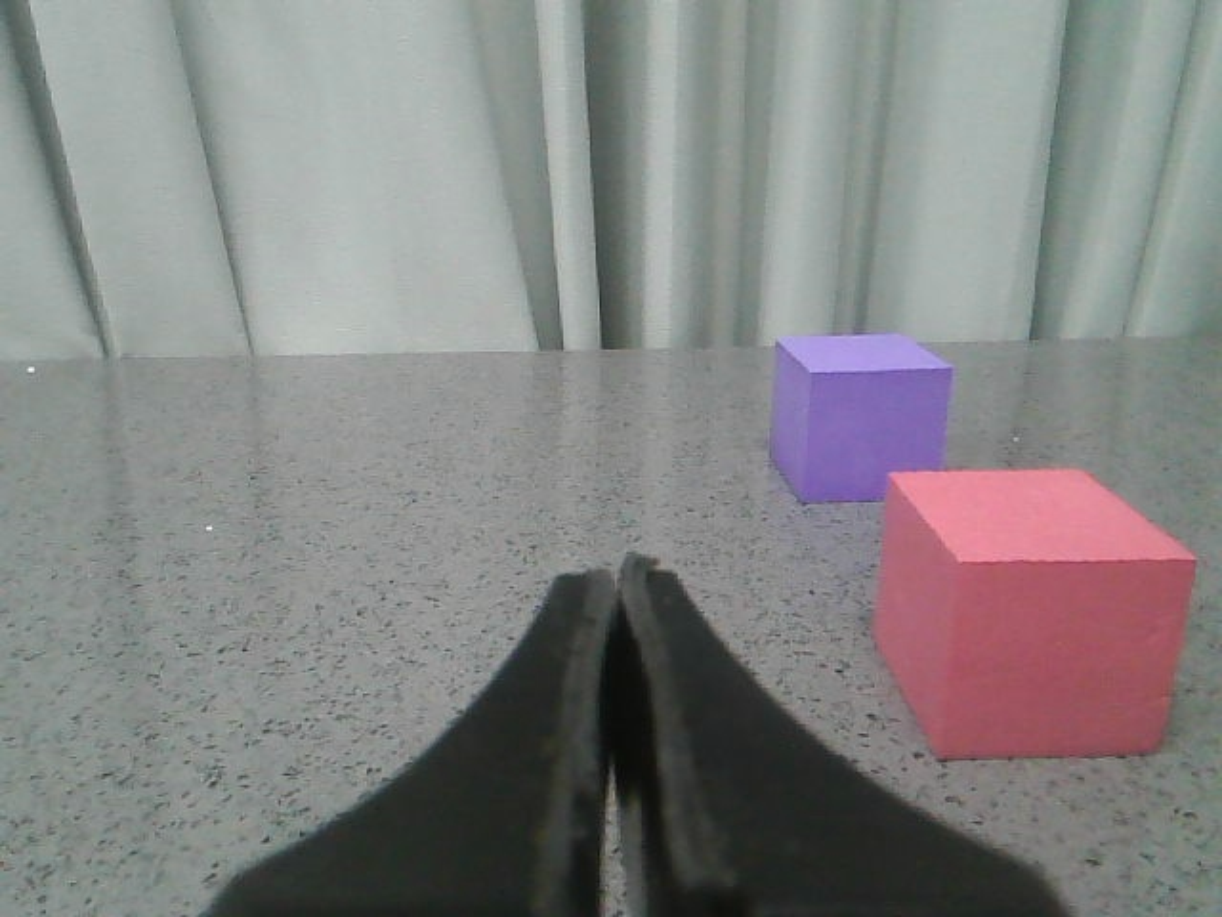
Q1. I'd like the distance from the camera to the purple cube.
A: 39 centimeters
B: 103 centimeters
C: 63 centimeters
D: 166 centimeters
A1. A

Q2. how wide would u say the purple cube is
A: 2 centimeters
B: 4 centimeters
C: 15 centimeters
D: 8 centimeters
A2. D

